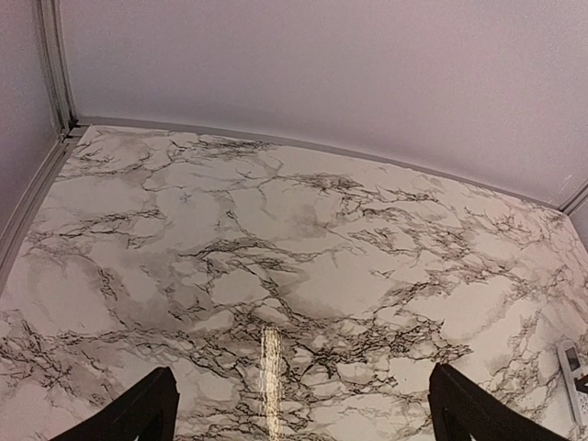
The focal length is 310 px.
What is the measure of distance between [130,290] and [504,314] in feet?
1.577

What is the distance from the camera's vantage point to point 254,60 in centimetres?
39.4

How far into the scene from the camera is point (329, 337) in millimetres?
299

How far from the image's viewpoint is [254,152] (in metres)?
0.441

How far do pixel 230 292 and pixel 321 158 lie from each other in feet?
0.851

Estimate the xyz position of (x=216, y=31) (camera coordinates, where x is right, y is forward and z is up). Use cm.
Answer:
(-11.3, 35.5, 26.5)

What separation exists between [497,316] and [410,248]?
0.548ft

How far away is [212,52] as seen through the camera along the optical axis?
37.9 centimetres

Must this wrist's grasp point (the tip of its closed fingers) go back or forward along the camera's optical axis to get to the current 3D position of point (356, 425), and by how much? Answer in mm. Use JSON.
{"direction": "forward", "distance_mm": 155}

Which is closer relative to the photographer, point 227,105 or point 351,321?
point 351,321

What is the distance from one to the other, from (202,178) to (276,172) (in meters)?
0.102

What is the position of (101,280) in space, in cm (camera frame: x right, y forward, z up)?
(-20.2, 27.0, -5.5)

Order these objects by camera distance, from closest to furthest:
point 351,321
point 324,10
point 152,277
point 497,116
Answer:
point 152,277
point 351,321
point 324,10
point 497,116

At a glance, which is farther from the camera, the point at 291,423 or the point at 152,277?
the point at 152,277

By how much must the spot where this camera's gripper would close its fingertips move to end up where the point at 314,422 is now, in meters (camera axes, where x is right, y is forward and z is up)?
(0.013, 0.150, -0.124)

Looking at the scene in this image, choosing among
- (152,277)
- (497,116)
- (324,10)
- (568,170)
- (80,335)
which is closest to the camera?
(80,335)

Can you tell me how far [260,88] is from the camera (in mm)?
431

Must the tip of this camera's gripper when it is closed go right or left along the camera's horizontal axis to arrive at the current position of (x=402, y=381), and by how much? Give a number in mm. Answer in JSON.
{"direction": "right", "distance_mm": 107}

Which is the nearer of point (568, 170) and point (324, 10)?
point (324, 10)

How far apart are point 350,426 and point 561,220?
0.754 m

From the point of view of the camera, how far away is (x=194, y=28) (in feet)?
1.138

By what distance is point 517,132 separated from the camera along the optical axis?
1.601 feet

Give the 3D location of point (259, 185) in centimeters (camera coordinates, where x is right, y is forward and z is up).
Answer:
(-5.2, 40.2, 5.5)

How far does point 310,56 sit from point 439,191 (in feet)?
1.016

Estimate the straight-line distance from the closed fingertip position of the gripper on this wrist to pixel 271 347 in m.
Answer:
0.198

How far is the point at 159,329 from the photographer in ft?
0.854

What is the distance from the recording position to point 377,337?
0.310m
